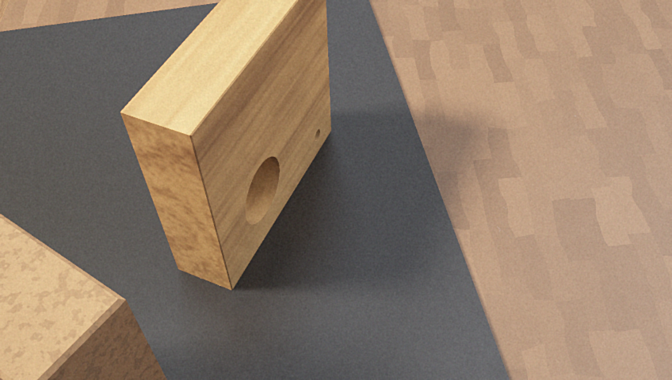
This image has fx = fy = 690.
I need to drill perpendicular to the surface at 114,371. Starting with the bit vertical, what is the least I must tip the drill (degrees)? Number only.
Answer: 90
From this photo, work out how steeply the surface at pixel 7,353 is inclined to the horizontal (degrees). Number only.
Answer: 0
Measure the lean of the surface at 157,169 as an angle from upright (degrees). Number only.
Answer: 0
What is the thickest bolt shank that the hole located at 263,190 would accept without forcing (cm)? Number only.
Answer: 3.2
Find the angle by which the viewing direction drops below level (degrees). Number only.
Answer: 51
